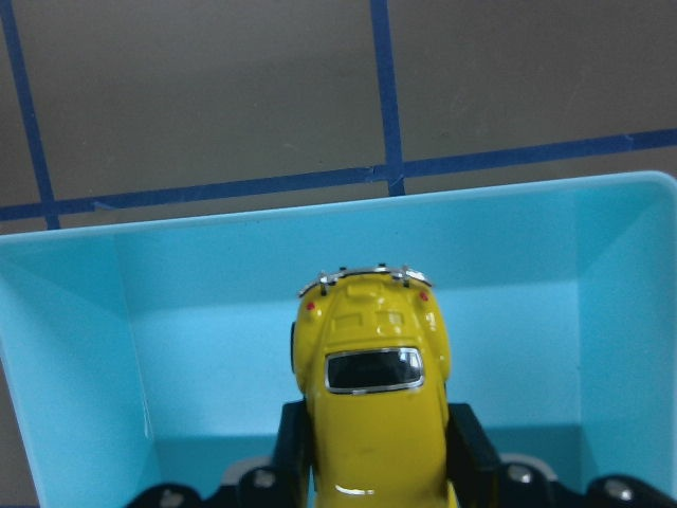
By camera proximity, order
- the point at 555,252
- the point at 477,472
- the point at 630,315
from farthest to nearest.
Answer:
the point at 555,252 > the point at 630,315 > the point at 477,472

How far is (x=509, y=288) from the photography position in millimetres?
308

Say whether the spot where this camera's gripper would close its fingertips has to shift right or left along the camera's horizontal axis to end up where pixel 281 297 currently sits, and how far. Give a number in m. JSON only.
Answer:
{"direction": "left", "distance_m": 0.053}

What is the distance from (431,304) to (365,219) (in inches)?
6.48

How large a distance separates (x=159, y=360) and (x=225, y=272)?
0.085 metres

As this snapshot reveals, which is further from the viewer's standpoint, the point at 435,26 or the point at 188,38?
the point at 188,38

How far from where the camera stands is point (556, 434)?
0.321 meters

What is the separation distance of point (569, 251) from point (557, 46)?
4.74 inches

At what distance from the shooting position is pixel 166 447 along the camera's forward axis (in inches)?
14.27

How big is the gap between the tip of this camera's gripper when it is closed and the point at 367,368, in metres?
0.037

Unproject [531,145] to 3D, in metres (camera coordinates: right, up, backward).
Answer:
(0.111, 0.063, -0.292)

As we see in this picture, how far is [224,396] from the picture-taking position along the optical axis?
1.140ft

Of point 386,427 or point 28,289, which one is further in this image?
point 28,289

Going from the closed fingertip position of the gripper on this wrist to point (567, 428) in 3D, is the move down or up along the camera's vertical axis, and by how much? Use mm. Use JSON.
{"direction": "down", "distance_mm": 56}

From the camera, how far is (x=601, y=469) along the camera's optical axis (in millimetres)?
297

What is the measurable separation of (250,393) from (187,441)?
65 mm

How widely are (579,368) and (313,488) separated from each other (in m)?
0.257

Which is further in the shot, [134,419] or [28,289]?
[134,419]

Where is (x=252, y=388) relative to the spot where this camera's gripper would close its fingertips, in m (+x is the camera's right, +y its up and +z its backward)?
(-0.076, -0.037, -0.184)

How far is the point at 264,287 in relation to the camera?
328 mm

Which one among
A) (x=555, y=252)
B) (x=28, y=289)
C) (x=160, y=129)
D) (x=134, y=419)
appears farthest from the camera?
(x=134, y=419)

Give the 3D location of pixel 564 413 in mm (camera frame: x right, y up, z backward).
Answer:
(143, -106, -318)

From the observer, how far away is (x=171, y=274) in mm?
336

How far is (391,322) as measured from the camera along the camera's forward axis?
14.2cm

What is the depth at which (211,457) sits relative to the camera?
1.177 ft

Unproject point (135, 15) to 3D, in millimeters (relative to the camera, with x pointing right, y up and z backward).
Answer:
(-133, 149, -309)

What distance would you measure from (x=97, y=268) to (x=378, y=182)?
7.57 inches
